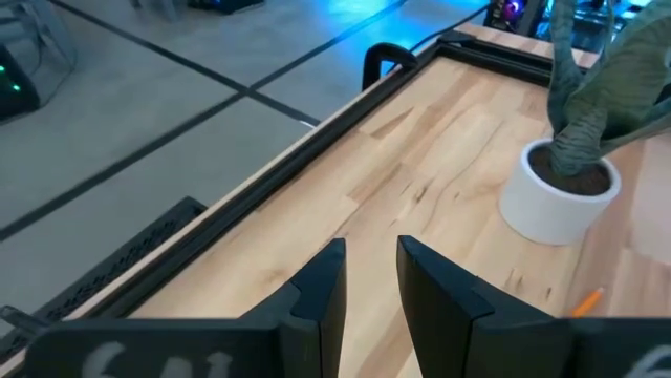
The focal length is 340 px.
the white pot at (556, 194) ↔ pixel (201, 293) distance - 35.5 cm
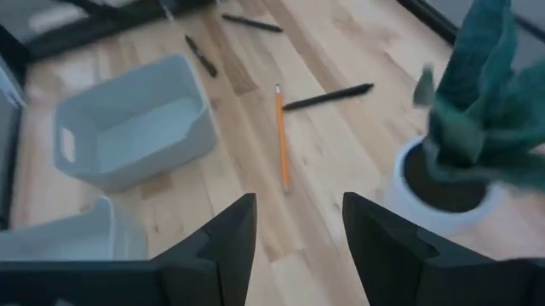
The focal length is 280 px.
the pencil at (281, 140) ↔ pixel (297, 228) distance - 12.8 cm
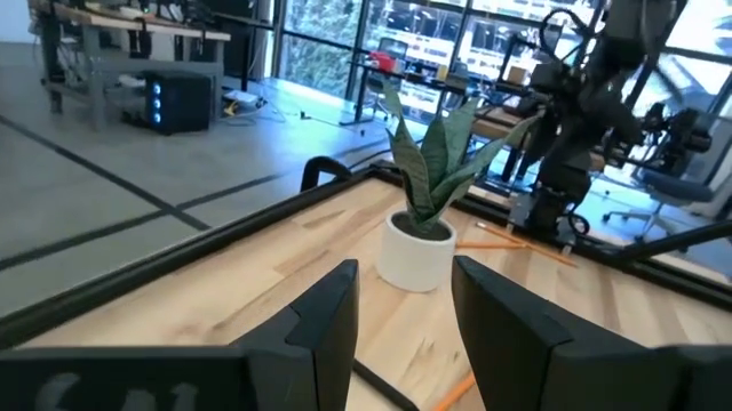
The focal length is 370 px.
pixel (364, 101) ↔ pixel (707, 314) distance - 490.3 cm
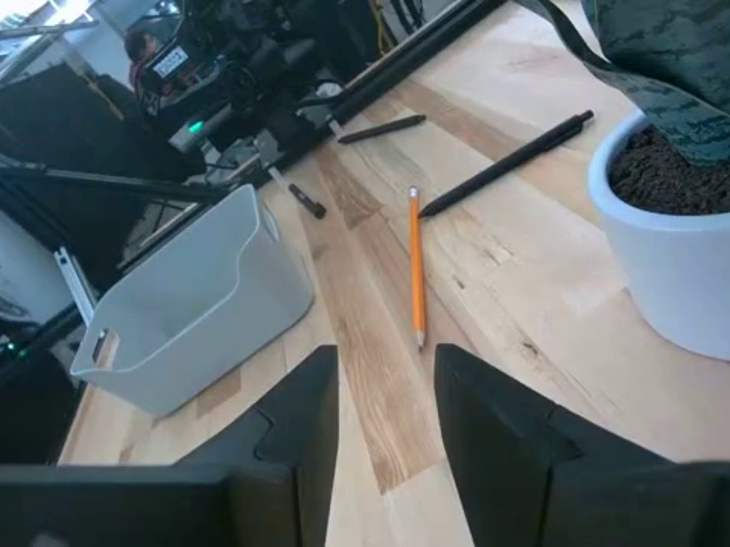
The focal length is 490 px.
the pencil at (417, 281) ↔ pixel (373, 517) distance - 15.6 cm
